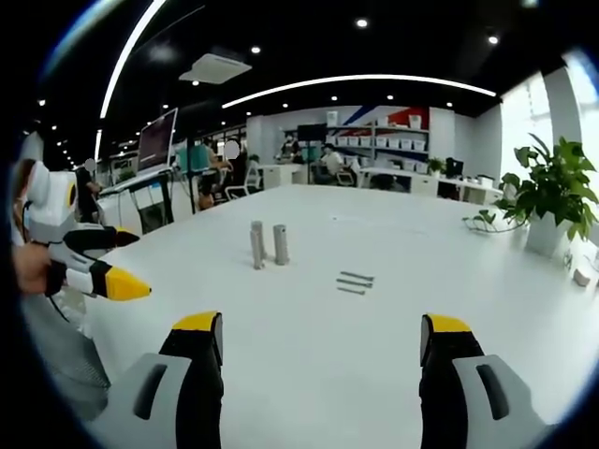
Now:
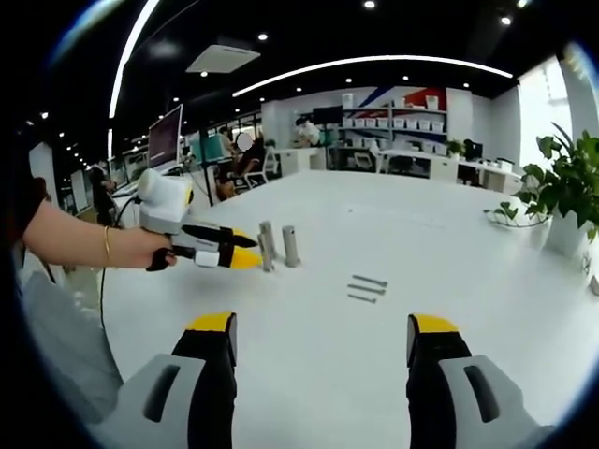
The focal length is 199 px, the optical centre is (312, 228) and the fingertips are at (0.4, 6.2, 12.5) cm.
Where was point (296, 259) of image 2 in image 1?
[286, 258]
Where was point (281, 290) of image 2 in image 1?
[271, 285]
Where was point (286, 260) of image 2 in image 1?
[276, 259]
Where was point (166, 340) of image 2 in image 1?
[154, 338]
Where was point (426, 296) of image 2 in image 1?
[412, 290]
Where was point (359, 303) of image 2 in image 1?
[348, 296]
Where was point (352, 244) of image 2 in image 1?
[338, 246]
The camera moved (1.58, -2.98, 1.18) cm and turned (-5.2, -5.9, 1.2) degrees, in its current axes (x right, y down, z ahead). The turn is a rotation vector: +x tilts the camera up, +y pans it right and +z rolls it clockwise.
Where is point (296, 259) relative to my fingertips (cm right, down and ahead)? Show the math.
Match in image 1: (286, 258)
Lens distortion: small
With the camera's turn undone = (286, 258) rotated by (5.2, 5.9, -1.2) degrees = (307, 240)
Parallax in y = 240 - 259 = -19 px
Pixels from centre = 240 - 228 = 12 px
Depth = (focal length * move down - pixels from centre * move ahead) / parallax = (199 * (-2.98) - 12 * 1.18) / (-19) = (-593.02 - 14.16) / (-19) = -607.18 / (-19) = 32.0 cm
Right of the camera = (x - centre x) * depth / focal length = (296 - 312) * 32.0 / 199 = -2.6 cm
Down from the camera = (y - centre y) * depth / focal length = (259 - 228) * 32.0 / 199 = 5.0 cm
Offset = (right, down, depth) - fingertips = (-2.6, 5.0, 32.0) - (0.4, 6.2, 12.5) = (-3.0, -1.2, 19.5) cm
Between the fingers? no
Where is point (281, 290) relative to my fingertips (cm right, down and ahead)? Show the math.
Match in image 1: (271, 285)
Lens distortion: small
With the camera's turn undone = (271, 285) rotated by (5.2, 5.9, -1.2) degrees = (294, 266)
Parallax in y = 266 - 290 = -24 px
Pixels from centre = 266 - 228 = 38 px
Depth = (focal length * move down - pixels from centre * move ahead) / parallax = (199 * (-2.98) - 38 * 1.18) / (-24) = (-593.02 - 44.84) / (-24) = -637.86 / (-24) = 26.6 cm
Right of the camera: about -4.3 cm
Down from the camera: about 8.7 cm
Offset = (right, down, depth) - fingertips = (-4.3, 8.7, 26.6) - (0.4, 6.2, 12.5) = (-4.7, 2.5, 14.1) cm
Between the fingers? no
